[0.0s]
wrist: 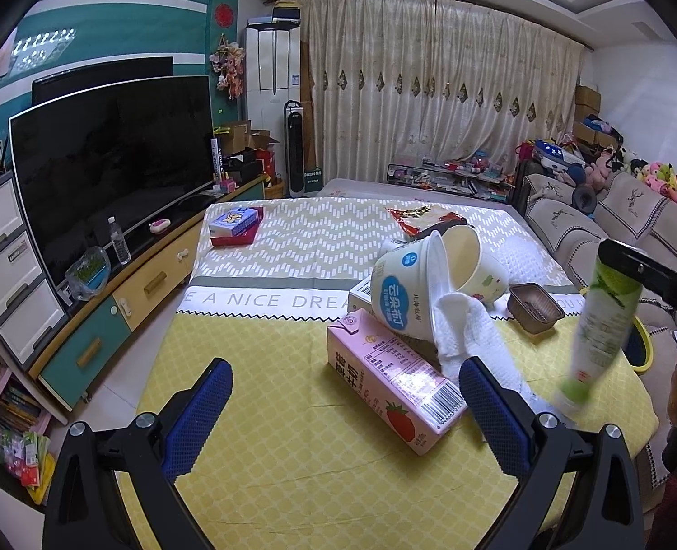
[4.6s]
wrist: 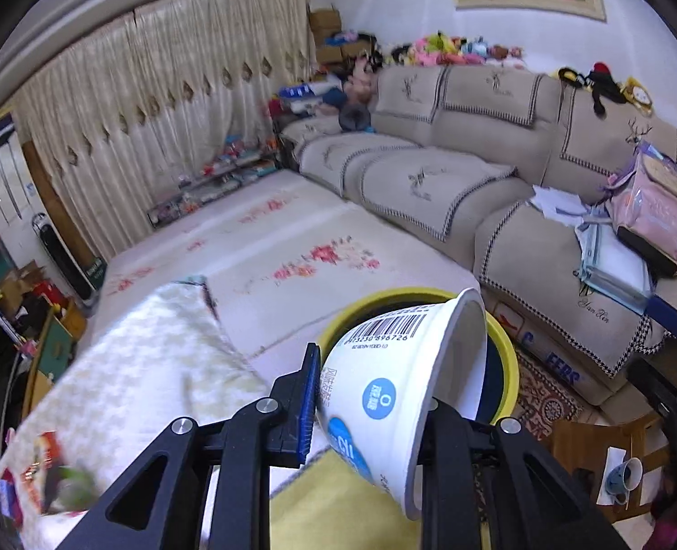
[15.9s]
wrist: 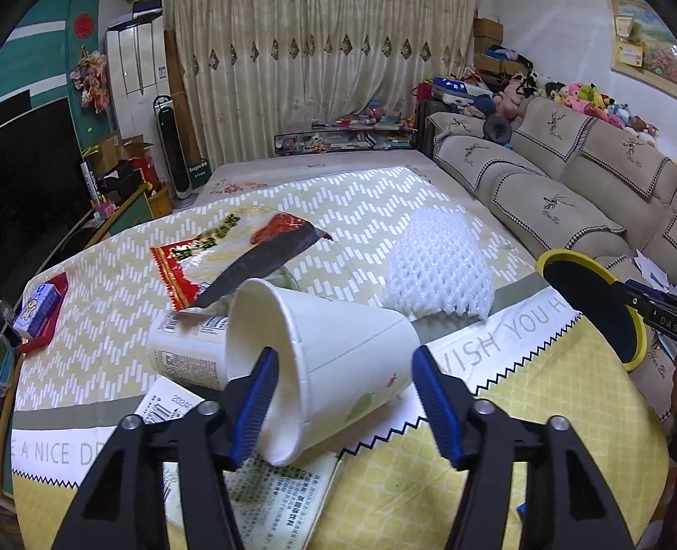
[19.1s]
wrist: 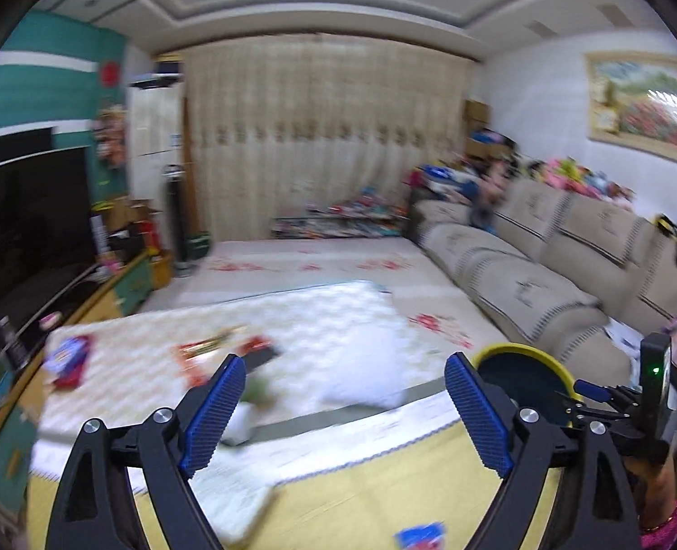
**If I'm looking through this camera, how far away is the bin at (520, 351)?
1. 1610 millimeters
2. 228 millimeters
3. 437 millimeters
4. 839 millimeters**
3

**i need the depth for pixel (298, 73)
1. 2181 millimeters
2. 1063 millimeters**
1

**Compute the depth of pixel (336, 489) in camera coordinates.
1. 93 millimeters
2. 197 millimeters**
2

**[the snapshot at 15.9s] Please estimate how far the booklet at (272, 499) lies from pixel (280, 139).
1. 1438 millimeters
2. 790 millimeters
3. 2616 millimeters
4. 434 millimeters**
3

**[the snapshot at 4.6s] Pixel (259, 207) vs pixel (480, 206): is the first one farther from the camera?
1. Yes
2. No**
1

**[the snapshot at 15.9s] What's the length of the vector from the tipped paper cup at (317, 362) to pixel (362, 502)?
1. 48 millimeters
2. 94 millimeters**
2

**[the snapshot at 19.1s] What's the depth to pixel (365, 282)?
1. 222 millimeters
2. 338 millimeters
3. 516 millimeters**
3

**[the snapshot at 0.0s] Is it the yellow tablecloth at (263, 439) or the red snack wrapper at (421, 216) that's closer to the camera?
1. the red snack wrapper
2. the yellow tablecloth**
2

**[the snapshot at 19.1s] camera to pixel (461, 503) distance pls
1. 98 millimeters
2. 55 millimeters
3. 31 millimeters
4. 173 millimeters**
4

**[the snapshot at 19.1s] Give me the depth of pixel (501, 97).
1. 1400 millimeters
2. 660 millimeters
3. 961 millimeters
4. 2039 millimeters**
4

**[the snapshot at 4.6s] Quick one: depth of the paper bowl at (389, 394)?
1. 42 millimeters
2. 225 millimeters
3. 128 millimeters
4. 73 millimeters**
4

